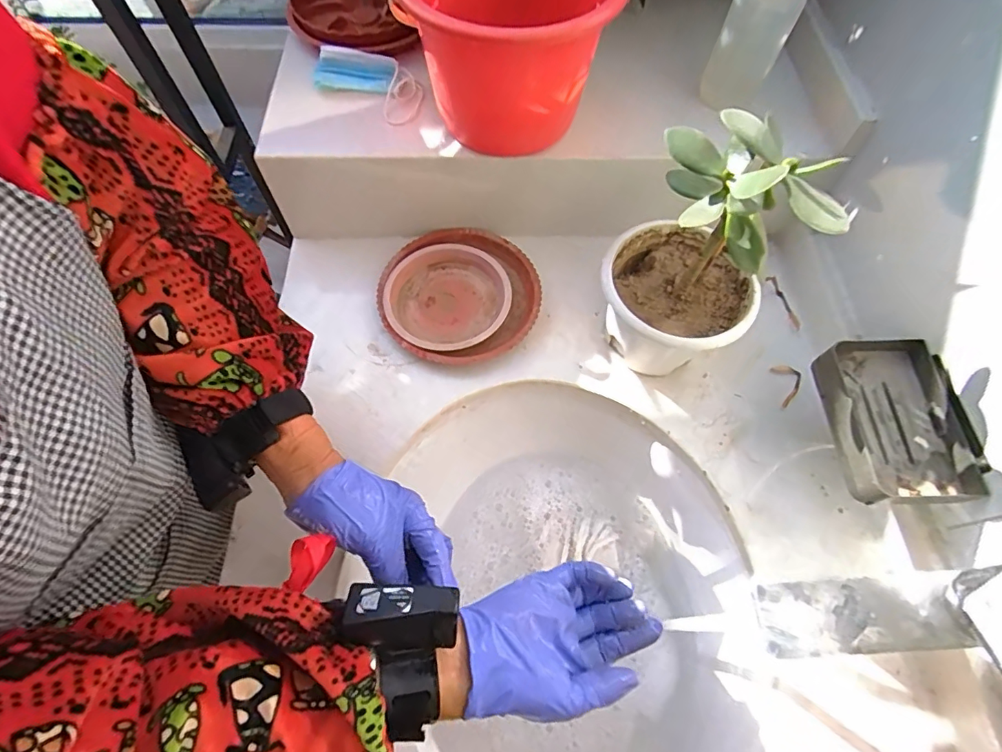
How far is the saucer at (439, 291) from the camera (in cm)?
54.4
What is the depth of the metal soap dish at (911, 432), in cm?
41.2
